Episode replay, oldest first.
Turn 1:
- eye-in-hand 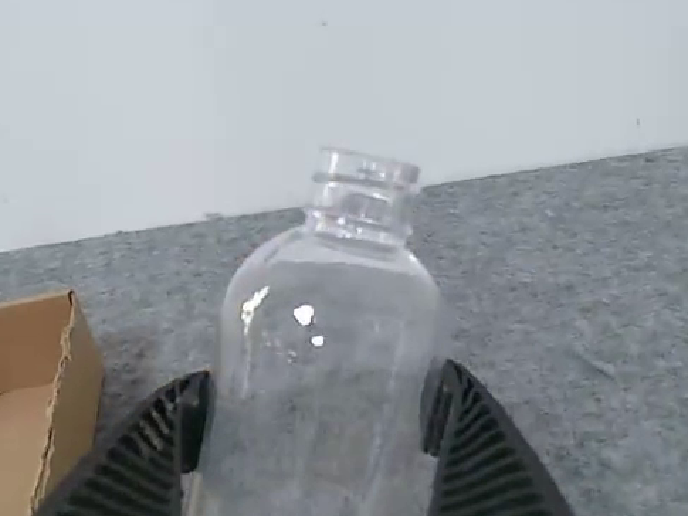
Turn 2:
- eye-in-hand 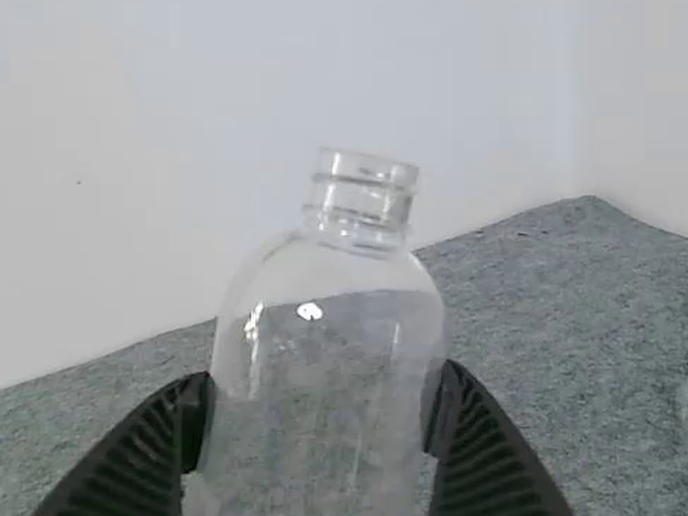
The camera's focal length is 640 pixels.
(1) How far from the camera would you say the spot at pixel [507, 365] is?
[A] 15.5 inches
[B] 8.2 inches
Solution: A
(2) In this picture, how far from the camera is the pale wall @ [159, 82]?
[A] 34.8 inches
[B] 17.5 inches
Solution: B
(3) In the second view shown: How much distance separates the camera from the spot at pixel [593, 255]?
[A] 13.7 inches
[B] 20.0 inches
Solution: B
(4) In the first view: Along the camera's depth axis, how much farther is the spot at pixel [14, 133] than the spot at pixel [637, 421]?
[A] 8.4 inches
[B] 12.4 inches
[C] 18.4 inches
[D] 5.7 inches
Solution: D
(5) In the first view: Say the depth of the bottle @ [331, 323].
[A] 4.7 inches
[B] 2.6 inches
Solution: A
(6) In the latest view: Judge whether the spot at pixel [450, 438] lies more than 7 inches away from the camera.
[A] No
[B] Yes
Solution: A
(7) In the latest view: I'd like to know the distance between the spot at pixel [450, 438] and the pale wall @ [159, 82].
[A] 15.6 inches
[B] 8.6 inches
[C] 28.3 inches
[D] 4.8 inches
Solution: A
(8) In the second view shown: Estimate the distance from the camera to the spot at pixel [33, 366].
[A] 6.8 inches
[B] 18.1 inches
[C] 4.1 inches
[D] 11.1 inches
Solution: B
